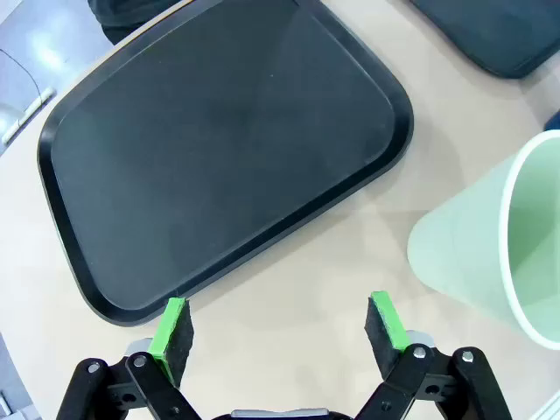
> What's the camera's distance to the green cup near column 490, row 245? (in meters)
Close to 0.10 meters.
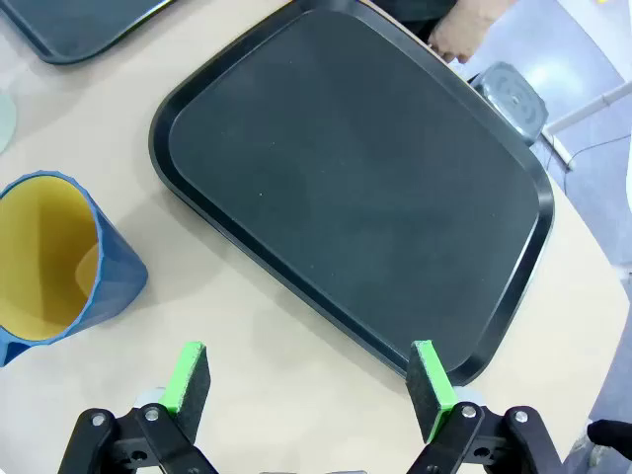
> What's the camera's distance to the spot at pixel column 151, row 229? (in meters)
Close to 0.25 meters.
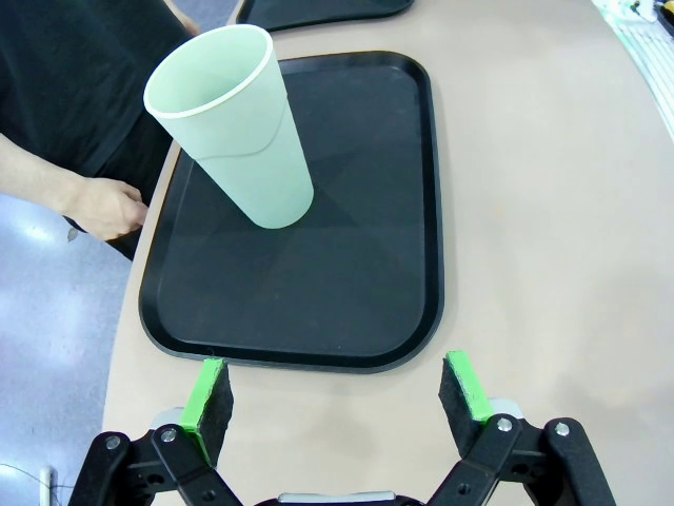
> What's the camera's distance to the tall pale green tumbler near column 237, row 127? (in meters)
Close to 0.21 meters.
